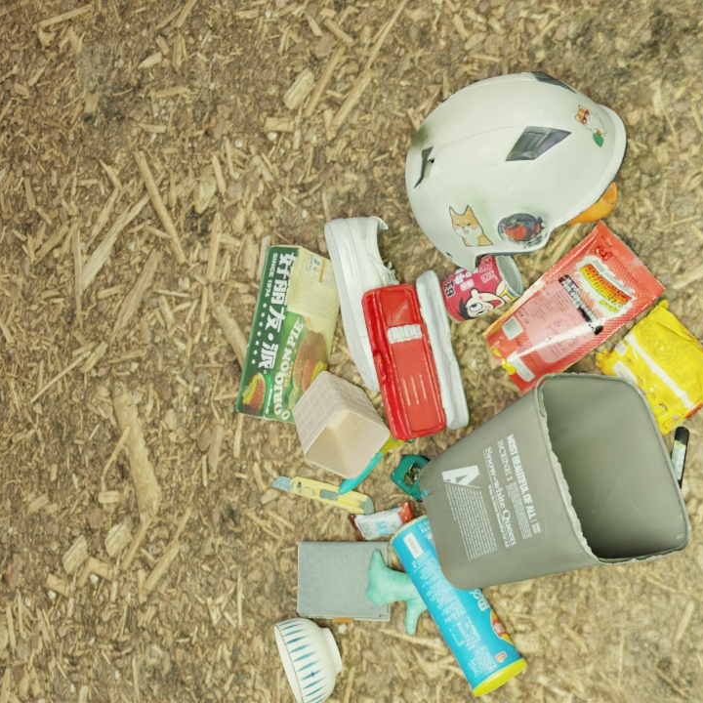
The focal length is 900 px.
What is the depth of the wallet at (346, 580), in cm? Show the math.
Edge pixels: (296, 608), (390, 608)
True size parallel to the image plane ≈ 12.4 cm
Size in pixels = 390 - 296 = 94 px
Depth = focal length · true size / size in pixels = 900 · 12.4 / 94 = 118.7 cm
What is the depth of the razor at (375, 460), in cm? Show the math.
Edge pixels: (338, 493), (400, 439)
True size parallel to the image plane ≈ 11.0 cm
Size in pixels = √((400 - 338)² + (493 - 439)²) = 82 px
Depth = focal length · true size / size in pixels = 900 · 11.0 / 82 = 120.7 cm
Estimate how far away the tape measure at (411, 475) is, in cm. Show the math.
Edge pixels: (417, 454), (417, 500)
True size parallel to the image plane ≈ 6.0 cm
Size in pixels = 500 - 454 = 46 px
Depth = focal length · true size / size in pixels = 900 · 6.0 / 46 = 117.4 cm
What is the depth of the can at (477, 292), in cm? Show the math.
Edge pixels: (445, 305), (518, 270)
True size parallel to the image plane ≈ 10.4 cm
Size in pixels = √((518 - 445)² + (305 - 270)²) = 81 px
Depth = focal length · true size / size in pixels = 900 · 10.4 / 81 = 115.6 cm
